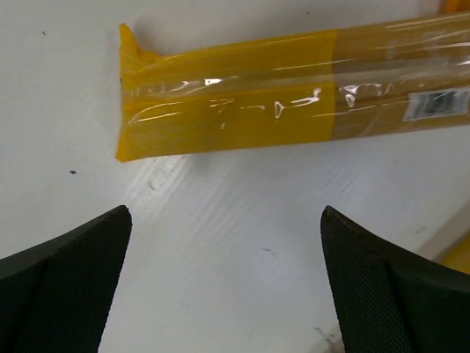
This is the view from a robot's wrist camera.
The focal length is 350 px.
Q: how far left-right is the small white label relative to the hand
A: right: 5.3 in
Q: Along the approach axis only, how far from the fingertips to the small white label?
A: 3.4 in
